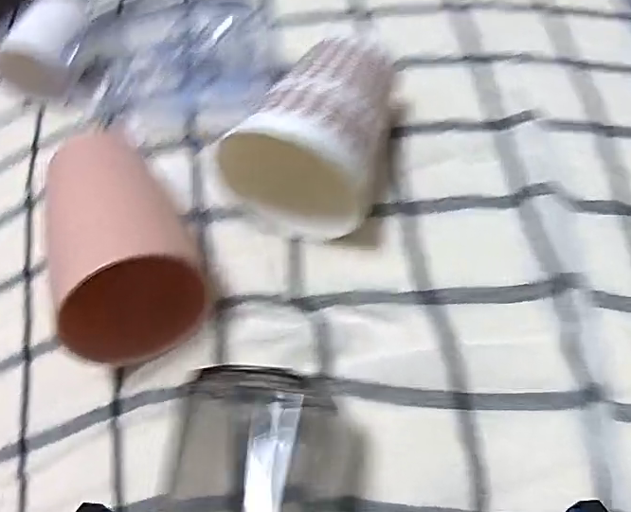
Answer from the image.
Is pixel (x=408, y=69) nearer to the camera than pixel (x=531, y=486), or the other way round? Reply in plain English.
That's pixel (x=531, y=486).
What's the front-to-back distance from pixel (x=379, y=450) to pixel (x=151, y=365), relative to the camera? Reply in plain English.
Around 4.1 cm, I think.
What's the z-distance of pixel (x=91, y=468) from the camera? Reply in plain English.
I'd estimate 25.6 cm.
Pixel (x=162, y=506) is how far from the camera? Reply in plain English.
About 24.1 cm.
